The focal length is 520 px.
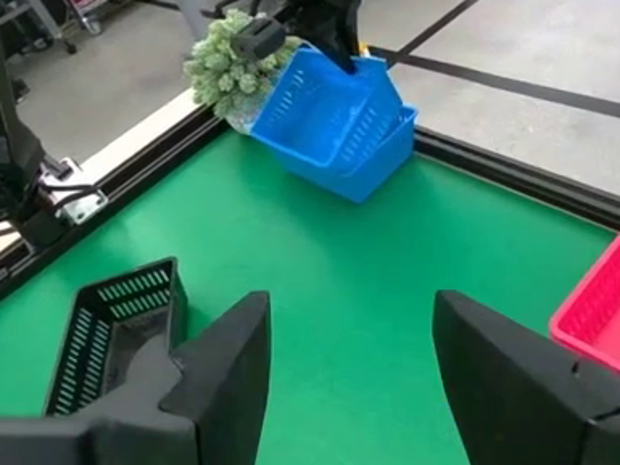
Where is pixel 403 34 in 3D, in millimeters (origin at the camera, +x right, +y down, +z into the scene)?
(451, -961, 2519)

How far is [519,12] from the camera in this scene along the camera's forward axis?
231.9cm

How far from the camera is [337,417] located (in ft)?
1.302

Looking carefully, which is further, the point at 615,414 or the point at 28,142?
the point at 28,142

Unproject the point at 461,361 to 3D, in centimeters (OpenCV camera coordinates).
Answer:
(2.6, 2.3, 9.2)

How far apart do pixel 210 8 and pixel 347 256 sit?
11.237 feet

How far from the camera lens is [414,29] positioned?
8.272 feet

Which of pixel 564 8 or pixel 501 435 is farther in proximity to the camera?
pixel 564 8

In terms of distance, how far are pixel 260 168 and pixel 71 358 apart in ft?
1.013

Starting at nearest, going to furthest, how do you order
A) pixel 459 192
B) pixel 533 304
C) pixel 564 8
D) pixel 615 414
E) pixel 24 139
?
pixel 615 414 < pixel 533 304 < pixel 459 192 < pixel 24 139 < pixel 564 8

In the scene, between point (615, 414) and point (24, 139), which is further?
point (24, 139)

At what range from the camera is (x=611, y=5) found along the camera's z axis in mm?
2124

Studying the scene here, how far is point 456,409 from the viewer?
95mm

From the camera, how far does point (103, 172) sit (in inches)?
29.22

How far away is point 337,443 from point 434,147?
0.319 metres

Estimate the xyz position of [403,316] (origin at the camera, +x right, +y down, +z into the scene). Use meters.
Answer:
(0.077, 0.070, 0.439)

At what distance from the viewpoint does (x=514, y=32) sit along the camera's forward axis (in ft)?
7.247

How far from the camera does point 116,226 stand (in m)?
0.667

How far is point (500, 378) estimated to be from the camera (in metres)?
0.079

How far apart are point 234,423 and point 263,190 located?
1.812ft

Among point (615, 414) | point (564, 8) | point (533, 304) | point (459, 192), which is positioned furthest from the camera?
point (564, 8)

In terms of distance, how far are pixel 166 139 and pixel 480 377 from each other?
2.348ft

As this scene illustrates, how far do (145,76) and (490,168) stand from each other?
3061 mm
